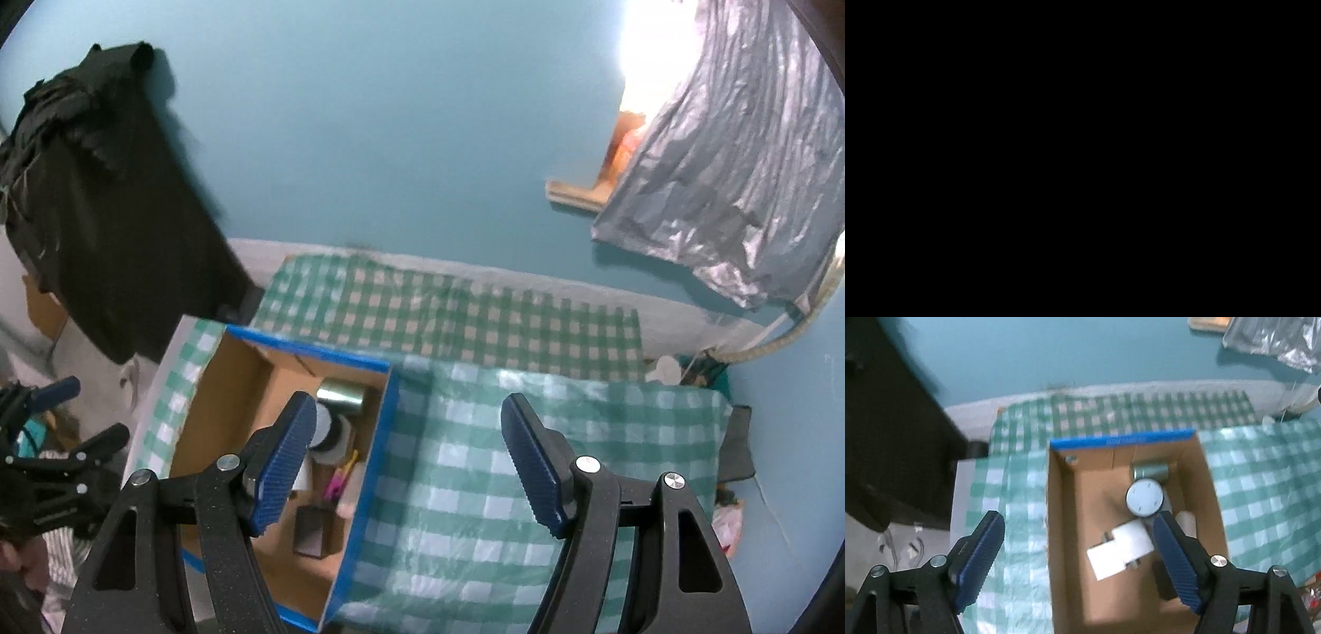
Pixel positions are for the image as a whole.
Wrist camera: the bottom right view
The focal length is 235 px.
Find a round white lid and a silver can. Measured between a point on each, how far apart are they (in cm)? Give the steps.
Round white lid: at (1144, 496), depth ≈ 34.5 cm
Silver can: at (1150, 472), depth ≈ 37.5 cm
Gap in the image plane ≈ 4.0 cm
Depth gap = 37.5 - 34.5 = 3.0 cm
Total distance = √(gap in the image plane² + depth gap²) = √(4.0² + 3.0²) = 5.0 cm
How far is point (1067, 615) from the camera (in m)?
0.298
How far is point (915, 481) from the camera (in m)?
0.708
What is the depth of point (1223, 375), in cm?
85.1
